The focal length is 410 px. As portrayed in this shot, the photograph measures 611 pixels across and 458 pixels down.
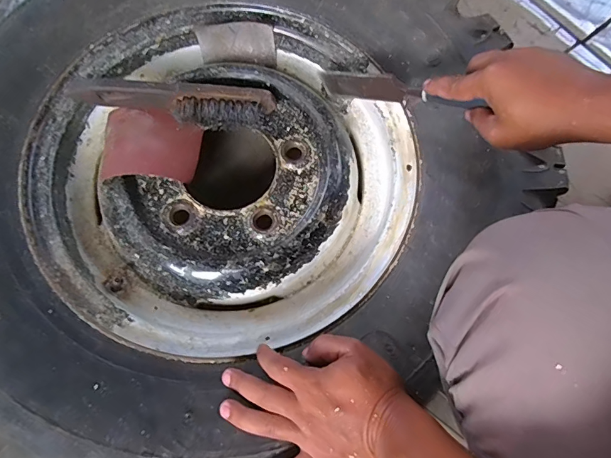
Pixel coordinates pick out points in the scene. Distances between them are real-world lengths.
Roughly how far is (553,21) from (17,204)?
94.4 cm

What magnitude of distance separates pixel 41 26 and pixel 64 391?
41.5 cm

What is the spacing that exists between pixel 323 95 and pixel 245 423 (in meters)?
0.413

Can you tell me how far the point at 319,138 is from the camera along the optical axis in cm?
50.3

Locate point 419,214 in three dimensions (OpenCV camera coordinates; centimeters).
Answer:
(12.6, -1.6, 45.4)

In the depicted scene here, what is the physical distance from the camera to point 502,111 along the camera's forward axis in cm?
33.3

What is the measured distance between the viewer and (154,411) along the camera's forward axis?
14.48 inches

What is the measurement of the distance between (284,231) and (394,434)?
24.6 centimetres

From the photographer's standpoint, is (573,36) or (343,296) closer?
(343,296)

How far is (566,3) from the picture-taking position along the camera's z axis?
2.622 feet

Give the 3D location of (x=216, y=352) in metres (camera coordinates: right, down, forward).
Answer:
(-0.089, 0.124, 0.412)

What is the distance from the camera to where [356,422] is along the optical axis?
1.087ft

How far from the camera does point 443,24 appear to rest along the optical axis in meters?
0.502

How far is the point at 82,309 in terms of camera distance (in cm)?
41.6

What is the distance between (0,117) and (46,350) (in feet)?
0.880

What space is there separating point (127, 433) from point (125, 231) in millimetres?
206

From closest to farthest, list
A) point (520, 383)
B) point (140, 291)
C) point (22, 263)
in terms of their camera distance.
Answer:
point (520, 383) → point (22, 263) → point (140, 291)

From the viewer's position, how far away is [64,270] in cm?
43.5

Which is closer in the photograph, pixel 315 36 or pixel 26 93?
pixel 26 93

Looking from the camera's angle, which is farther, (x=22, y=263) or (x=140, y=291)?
(x=140, y=291)

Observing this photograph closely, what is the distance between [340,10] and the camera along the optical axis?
523mm

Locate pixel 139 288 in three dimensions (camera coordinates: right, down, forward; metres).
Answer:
(-0.191, 0.069, 0.472)

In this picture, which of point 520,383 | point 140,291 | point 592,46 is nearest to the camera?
point 520,383
